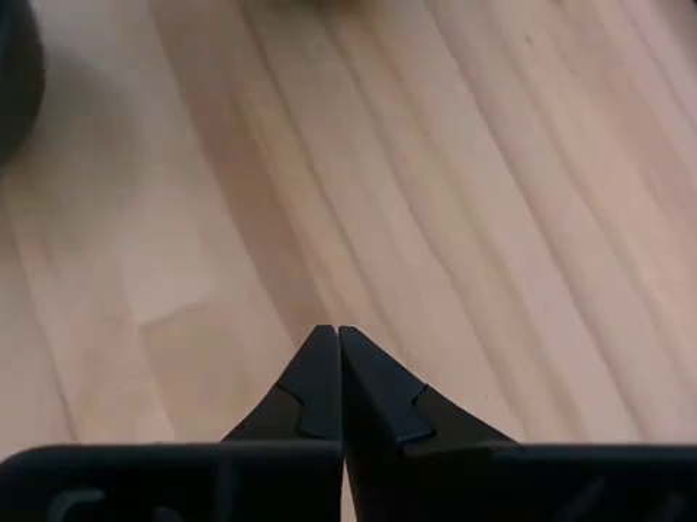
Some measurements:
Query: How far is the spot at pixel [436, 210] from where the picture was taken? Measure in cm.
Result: 25.2 centimetres
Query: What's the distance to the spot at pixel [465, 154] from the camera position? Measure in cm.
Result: 25.9 centimetres
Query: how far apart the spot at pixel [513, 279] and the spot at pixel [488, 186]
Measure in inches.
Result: 2.0 inches
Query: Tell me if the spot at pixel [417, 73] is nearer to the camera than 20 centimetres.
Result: no
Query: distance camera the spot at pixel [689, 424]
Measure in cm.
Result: 24.2 centimetres
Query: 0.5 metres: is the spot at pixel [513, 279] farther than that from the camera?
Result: no
